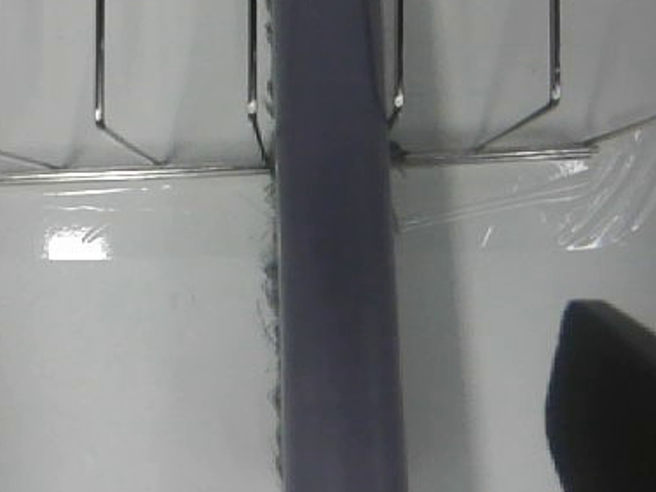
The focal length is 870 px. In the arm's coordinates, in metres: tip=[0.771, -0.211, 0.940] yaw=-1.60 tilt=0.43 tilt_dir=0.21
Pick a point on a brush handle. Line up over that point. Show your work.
Brush handle: pixel (341, 276)
Spot straight below the gripper: (300, 280)
Error right in the picture ≈ 0.010 m
Error up in the picture ≈ 0.001 m
Picture right, in the arm's axes = (cos(yaw), sin(yaw)) = (cos(-1.60), sin(-1.60)) = (-0.029, -1.000)
Picture up, in the arm's axes = (-sin(yaw), cos(yaw)) = (1.000, -0.029)
Move = error right × picture right + error up × picture up = 0.010 × (-0.029, -1.000) + 0.001 × (1.000, -0.029) = (0.001, -0.010) m
New position = tip + move = (0.771, -0.211) + (0.001, -0.010) = (0.772, -0.221) m
Length of the move = √(0.001² + (-0.010)²) = 0.010 m
Lined up before moving (within 0.02 m)? 0.010 < 0.02, so yes
